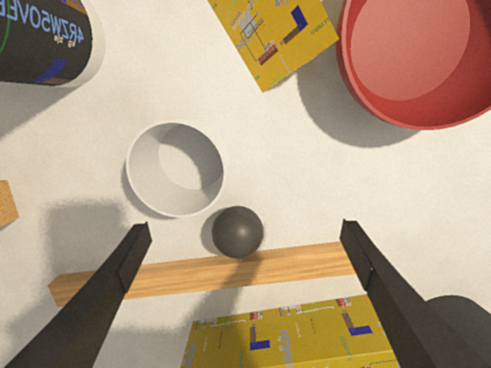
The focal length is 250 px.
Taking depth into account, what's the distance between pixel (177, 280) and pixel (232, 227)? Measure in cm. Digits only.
8.1
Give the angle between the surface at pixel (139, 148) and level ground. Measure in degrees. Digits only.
87
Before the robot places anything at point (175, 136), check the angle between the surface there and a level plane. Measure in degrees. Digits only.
0
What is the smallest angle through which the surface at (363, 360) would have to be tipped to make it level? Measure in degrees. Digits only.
1
